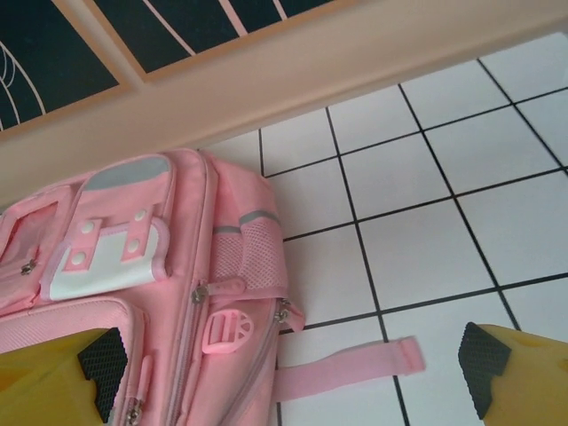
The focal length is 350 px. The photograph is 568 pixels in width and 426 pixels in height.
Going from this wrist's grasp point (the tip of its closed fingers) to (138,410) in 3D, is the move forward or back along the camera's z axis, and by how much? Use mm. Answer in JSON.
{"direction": "forward", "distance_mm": 138}

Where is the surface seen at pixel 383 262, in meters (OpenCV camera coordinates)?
(0.096, 0.044, 0.335)

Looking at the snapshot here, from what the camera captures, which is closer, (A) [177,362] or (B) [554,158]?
(A) [177,362]

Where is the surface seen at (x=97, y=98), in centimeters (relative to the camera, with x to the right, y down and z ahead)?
(-26.6, -16.8, 49.5)

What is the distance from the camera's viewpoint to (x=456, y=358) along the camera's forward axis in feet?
0.891

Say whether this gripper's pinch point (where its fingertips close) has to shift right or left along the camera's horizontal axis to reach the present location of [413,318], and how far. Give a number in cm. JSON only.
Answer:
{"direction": "right", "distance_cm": 10.9}

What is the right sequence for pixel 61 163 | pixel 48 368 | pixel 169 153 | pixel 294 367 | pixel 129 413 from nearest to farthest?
pixel 48 368
pixel 129 413
pixel 294 367
pixel 169 153
pixel 61 163

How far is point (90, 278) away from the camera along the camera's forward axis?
0.302 m

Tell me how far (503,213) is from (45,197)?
494mm

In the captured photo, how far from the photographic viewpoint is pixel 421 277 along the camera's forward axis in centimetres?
31.6

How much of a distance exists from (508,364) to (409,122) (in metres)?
0.393

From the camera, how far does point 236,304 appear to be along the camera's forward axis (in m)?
0.292

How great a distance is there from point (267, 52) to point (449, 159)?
266 millimetres

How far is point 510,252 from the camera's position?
11.90 inches

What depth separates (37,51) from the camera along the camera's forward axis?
17.23 inches

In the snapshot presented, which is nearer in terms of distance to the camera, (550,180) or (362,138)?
(550,180)

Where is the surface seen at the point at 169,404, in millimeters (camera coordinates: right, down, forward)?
(-77, 127, 235)

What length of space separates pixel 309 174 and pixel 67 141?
0.394 metres

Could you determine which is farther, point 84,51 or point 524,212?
point 84,51

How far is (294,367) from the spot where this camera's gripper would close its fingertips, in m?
0.235

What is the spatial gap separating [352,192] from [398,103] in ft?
0.484

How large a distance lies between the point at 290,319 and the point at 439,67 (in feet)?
1.261

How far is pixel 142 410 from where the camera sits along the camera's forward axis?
0.768 ft

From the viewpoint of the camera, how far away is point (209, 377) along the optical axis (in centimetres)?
25.2

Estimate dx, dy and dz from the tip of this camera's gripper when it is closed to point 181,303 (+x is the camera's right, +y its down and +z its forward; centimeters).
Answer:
(-8.3, 3.5, 18.5)

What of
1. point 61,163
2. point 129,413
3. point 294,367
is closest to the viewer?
point 129,413

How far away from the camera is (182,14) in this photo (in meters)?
0.417
